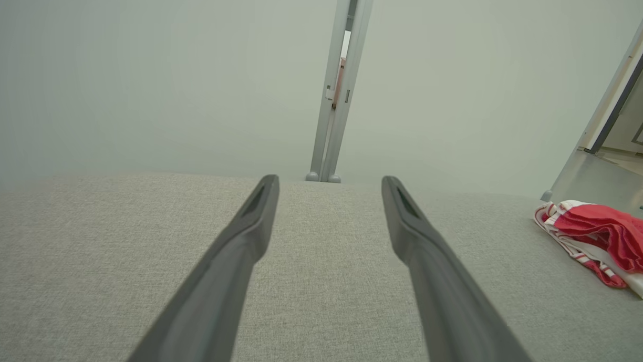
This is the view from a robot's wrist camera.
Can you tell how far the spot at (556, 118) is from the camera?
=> About 34.1 in
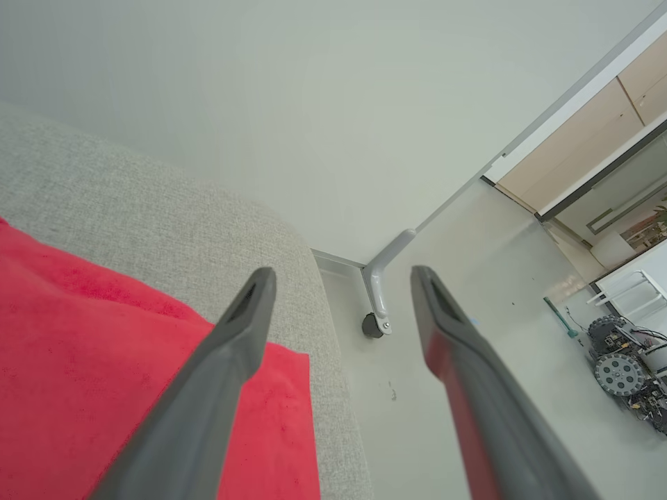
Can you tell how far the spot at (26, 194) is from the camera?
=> About 7.4 in
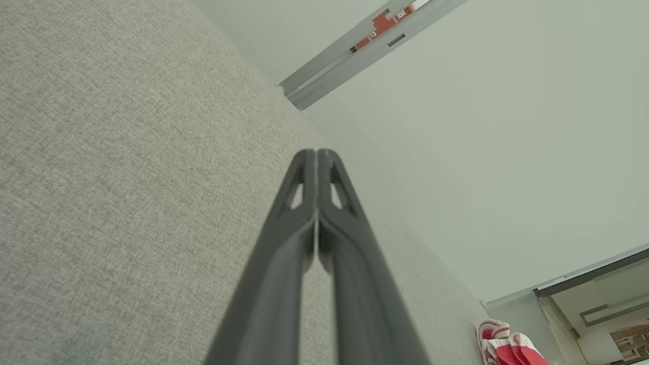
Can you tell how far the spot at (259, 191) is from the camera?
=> About 11.5 in
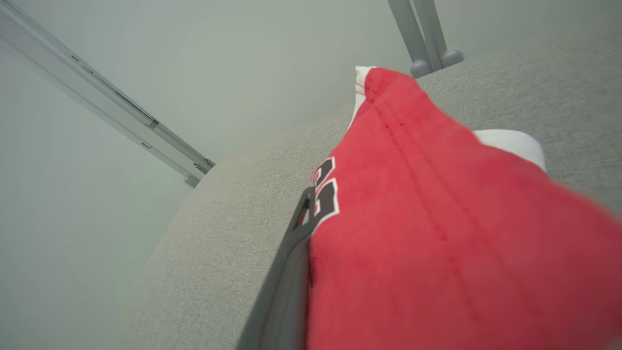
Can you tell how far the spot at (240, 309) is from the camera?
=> About 9.0 in
